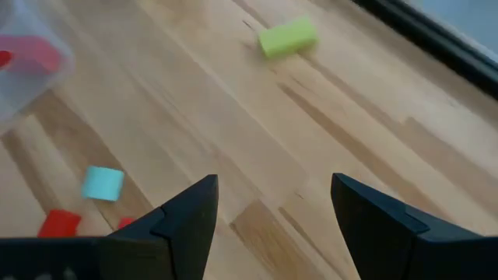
* **the yellow-green bar at 287,36 depth value:** 27 cm
* **point 351,200 compared to the teal cube at 102,184, nearer:** Point 351,200
* **point 377,185 distance to camera:** 24 cm
* **front-most of point 64,62, point 484,151:** Point 484,151
